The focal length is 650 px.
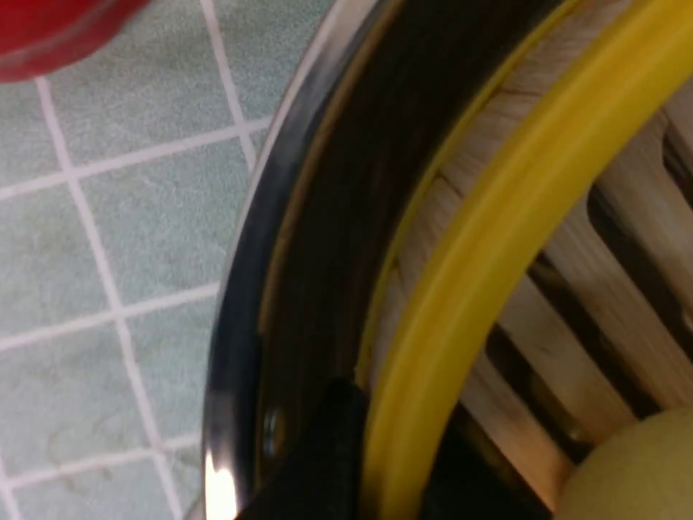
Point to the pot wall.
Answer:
(275,253)

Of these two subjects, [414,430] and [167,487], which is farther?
[167,487]

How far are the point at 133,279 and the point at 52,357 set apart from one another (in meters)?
0.03

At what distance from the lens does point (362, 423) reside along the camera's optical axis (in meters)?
0.10

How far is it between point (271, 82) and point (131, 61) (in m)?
0.03

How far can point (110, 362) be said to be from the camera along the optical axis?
16.3cm

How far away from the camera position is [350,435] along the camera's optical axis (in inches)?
3.66

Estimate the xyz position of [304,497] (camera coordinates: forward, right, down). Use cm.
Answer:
(7.8, -0.5, 2.8)

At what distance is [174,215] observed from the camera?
15.7 centimetres

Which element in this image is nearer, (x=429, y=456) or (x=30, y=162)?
(x=429, y=456)

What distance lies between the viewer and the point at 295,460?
8.7 centimetres

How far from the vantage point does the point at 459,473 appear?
8.3 cm

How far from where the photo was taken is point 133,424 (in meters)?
0.17

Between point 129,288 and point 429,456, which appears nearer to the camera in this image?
point 429,456

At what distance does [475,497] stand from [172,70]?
0.12m

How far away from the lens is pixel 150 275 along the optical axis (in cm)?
15.9

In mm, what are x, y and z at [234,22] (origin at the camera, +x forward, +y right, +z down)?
(151, -25, -54)
